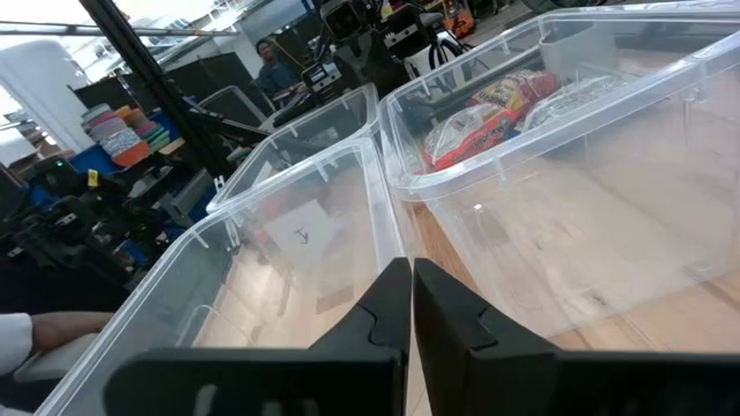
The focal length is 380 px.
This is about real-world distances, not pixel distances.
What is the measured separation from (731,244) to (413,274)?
0.21 metres

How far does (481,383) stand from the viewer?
2.06 inches

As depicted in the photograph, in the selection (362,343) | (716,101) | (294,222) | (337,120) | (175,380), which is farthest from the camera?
(337,120)

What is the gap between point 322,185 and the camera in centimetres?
32.8

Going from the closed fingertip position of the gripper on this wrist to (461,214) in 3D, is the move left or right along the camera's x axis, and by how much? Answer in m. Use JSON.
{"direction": "right", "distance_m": 0.032}

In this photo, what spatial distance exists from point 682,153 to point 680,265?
0.07m

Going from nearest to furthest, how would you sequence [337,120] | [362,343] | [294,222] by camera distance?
[362,343] < [294,222] < [337,120]

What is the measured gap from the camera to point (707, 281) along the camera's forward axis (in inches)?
7.84

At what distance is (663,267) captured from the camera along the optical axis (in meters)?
0.20

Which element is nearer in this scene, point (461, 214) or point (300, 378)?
point (300, 378)

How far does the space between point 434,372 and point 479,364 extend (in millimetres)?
25

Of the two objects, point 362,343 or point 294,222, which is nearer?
point 362,343

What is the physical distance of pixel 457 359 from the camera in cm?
6.2

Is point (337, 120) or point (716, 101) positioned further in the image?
point (337, 120)

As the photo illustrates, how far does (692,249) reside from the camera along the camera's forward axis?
0.20 meters

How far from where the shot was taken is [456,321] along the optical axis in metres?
0.07

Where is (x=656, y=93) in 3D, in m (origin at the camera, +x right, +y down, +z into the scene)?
(0.117, -0.048, 0.152)

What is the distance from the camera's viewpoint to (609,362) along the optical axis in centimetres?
3.2

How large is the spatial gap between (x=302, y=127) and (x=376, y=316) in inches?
22.16

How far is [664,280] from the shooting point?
204 millimetres

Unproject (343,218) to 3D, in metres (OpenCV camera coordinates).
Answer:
(-0.030, 0.011, 0.342)

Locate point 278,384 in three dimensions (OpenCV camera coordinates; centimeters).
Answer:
(-0.9, 1.6, 3.2)

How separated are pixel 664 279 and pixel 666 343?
0.127 feet

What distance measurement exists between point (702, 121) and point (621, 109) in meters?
0.04

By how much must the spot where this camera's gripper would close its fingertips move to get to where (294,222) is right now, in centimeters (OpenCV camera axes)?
(-8.6, -0.5, 22.8)

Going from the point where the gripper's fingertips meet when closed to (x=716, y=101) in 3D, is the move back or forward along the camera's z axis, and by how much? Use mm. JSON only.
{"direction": "forward", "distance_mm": 49}

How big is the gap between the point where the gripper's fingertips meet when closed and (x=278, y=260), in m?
0.27
